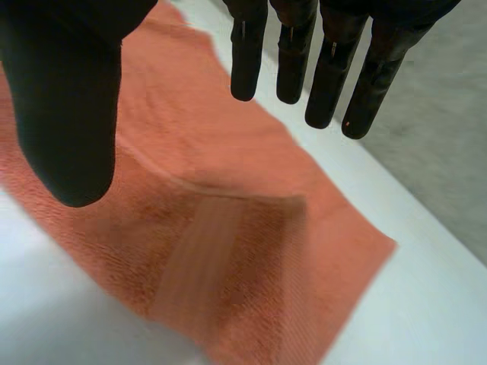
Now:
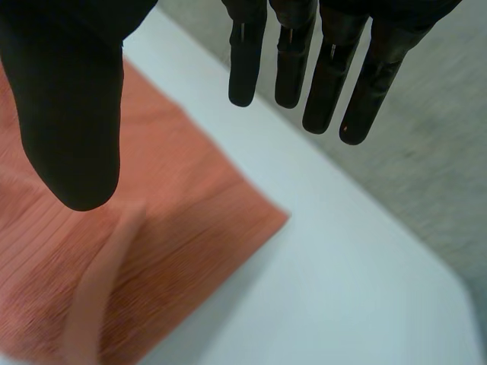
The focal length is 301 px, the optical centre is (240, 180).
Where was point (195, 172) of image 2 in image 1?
[309, 190]
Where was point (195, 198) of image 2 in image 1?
[313, 215]
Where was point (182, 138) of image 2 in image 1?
[291, 156]
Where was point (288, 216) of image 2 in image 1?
[396, 245]
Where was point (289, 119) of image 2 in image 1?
[370, 148]
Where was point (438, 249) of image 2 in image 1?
out of view
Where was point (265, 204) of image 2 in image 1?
[374, 230]
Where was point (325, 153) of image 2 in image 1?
[408, 186]
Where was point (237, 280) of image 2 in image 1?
[364, 306]
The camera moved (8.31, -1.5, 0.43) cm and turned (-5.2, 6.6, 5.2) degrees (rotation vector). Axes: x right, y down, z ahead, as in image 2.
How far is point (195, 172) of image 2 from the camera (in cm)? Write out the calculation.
In image 1: (309, 190)
Lens distortion: small
With the camera's turn undone = (309, 190) rotated by (5.2, -6.6, -5.2) degrees = (273, 158)
Shift in x = 273 - 195 = 78 px
Pixels from centre = 273 - 240 = 33 px
Depth = (focal length · move right - pixels from centre · move ahead) / shift = (301 · 8.31 - 33 · 0.43) / 78 = (2501.31 - 14.19) / 78 = 2487.12 / 78 = 31.9 cm
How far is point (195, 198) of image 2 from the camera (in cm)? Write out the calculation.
In image 1: (313, 215)
Lens distortion: small
With the camera's turn undone = (313, 215) rotated by (5.2, -6.6, -5.2) degrees = (278, 182)
Shift in x = 278 - 195 = 83 px
Pixels from centre = 278 - 240 = 38 px
Depth = (focal length · move right - pixels from centre · move ahead) / shift = (301 · 8.31 - 38 · 0.43) / 83 = (2501.31 - 16.34) / 83 = 2484.97 / 83 = 29.9 cm
